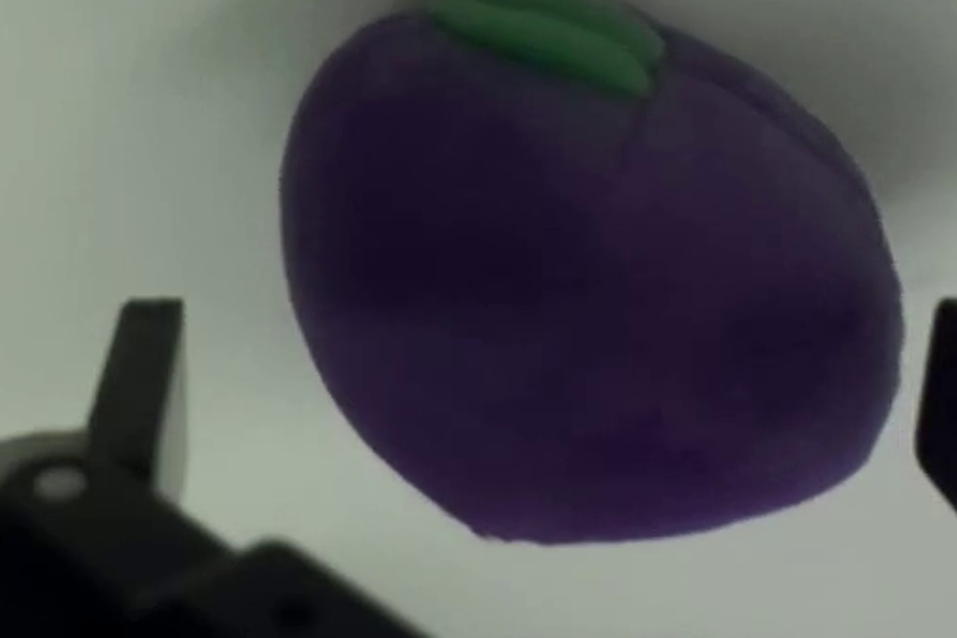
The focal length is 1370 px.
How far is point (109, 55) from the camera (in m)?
0.22
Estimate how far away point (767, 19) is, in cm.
20.0
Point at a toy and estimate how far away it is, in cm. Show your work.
Pixel: (591, 285)
Edges: (289, 283), (885, 239)
Size in the image = sqrt((885 - 289)^2 + (283 - 239)^2) = 598 px
Physical size: about 7.3 cm
Depth = focal length * physical size / size in the image = 1370 * 7.3 / 598 = 16.7 cm
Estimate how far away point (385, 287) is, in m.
0.17
